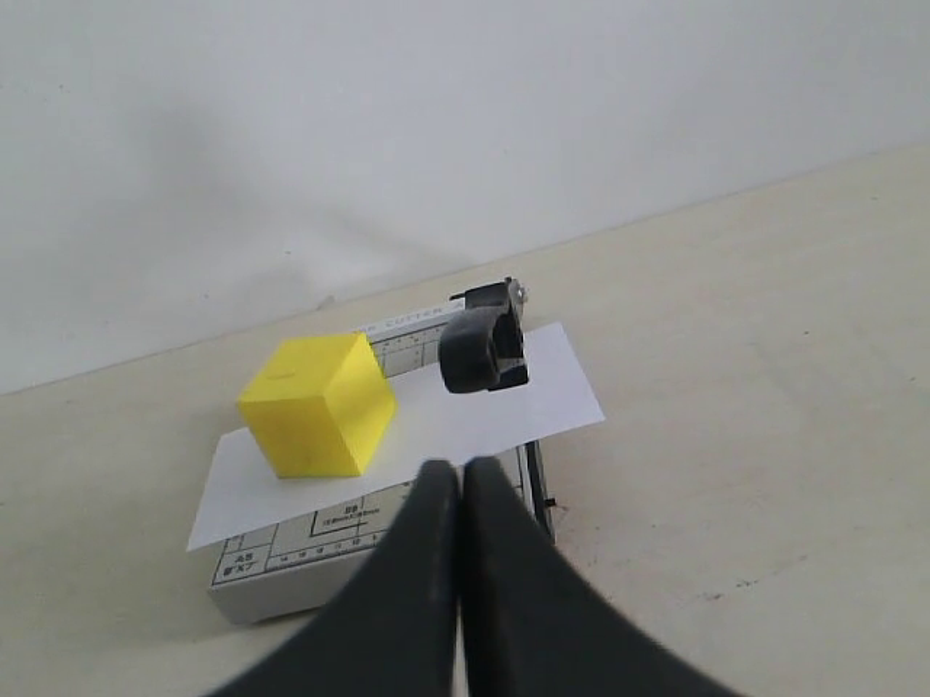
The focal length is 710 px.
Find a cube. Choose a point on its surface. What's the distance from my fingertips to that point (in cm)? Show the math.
Where the fingertips would meet: pixel (459, 507), depth ≈ 12.0 cm
Cube: pixel (317, 407), depth ≈ 39.7 cm
Forward = object depth - fingertip depth = 39.7 - 12.0 = 27.7 cm
Right of the fingertips ≈ -8.0 cm
Down from the fingertips ≈ 1.8 cm
Total distance = √(forward² + right² + down²) = √(27.7² + (-8.0)² + 1.8²) = 28.9 cm
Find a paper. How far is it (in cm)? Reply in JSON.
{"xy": [441, 424], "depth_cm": 43.8}
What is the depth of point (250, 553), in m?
0.395
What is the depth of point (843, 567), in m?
0.321
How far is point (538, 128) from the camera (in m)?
0.617
